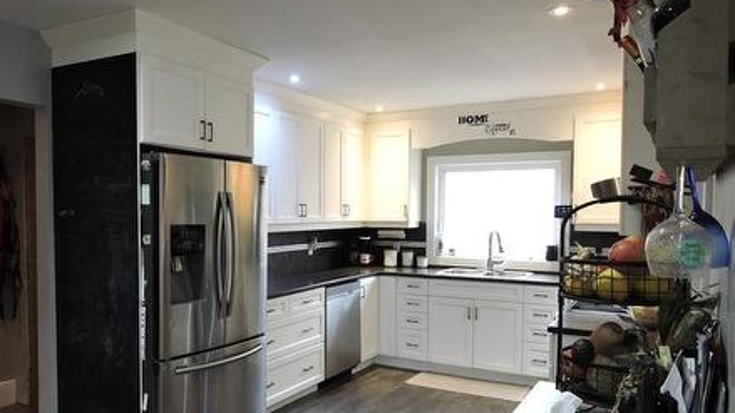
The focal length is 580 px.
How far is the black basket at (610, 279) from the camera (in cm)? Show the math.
Edges: (560, 277), (673, 288)
True span ≈ 26.4 cm
Span in the image = √((673 − 560)² + (288 − 277)²) = 114 px
Distance from the camera = focal length × true span / span in the image = 580 × 26.4 / 114 = 134.3 cm
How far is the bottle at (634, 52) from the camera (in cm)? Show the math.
Edges: (621, 36), (645, 67)
True span ≈ 8.6 cm
Span in the image = √((645 − 621)² + (67 − 36)²) = 39 px
Distance from the camera = focal length × true span / span in the image = 580 × 8.6 / 39 = 127.9 cm
